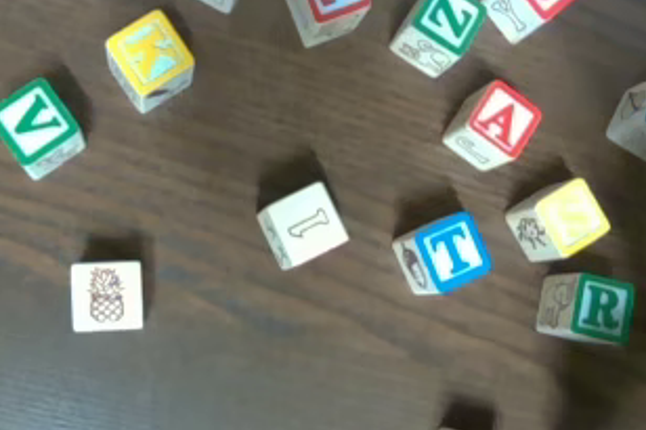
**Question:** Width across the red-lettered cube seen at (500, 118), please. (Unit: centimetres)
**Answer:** 3.4

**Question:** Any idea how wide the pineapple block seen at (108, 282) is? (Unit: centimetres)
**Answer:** 3.0

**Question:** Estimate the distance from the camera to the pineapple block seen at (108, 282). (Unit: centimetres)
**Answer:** 29.8

